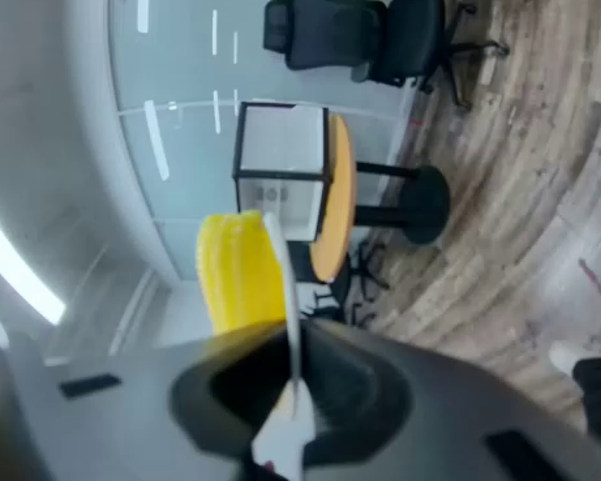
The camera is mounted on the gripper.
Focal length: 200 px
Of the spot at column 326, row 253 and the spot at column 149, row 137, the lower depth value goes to the spot at column 326, row 253.
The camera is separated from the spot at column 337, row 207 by 2.8 ft.
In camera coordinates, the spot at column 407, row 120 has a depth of 4.2 ft.
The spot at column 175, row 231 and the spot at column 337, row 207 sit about 6.1 ft from each other.
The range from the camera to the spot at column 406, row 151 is 4.5 ft.
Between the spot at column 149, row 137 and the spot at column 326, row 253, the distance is 5.4 ft.
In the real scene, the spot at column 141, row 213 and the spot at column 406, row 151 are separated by 8.5 ft, point to point.
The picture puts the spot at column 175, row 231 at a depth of 6.3 ft.
